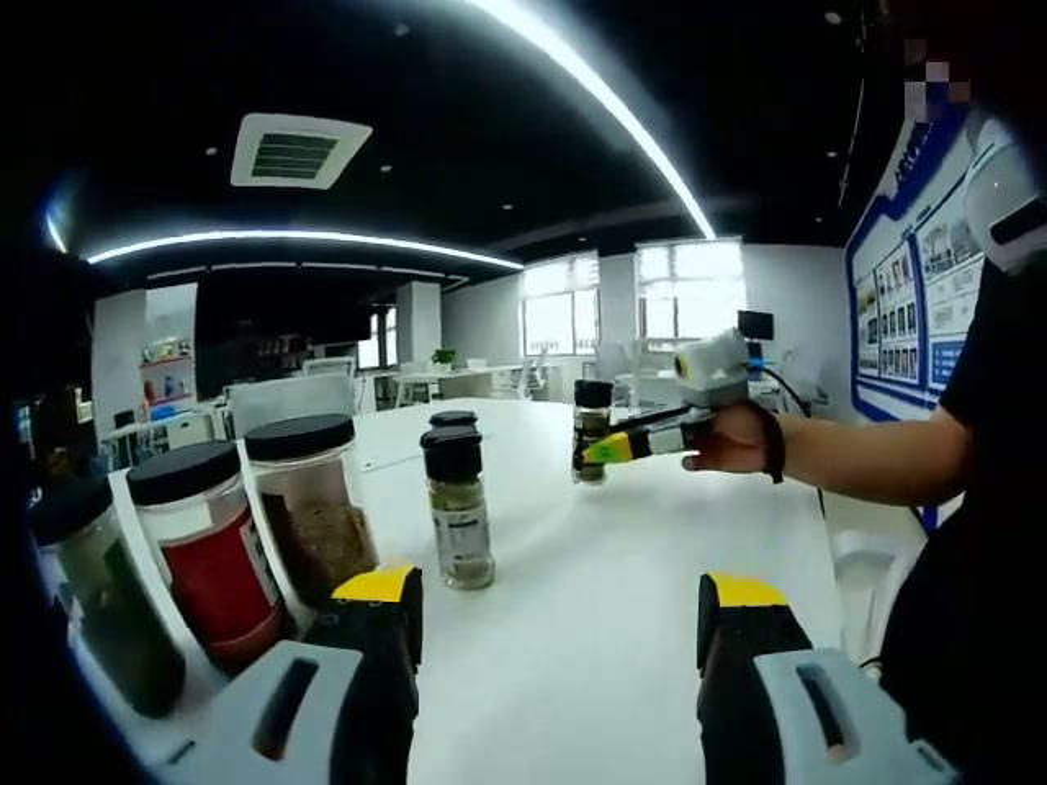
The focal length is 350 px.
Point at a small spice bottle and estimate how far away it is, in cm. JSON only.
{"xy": [452, 448], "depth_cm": 19.7}
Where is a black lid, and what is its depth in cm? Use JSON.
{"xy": [300, 437], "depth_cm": 15.7}
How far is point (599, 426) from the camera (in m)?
0.340
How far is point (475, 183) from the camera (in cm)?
268.6
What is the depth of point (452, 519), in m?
0.202
